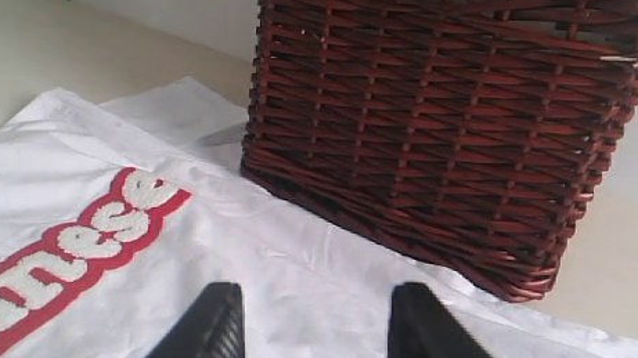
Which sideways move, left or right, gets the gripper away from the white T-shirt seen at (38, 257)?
right
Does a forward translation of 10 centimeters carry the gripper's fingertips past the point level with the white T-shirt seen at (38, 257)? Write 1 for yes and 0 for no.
0
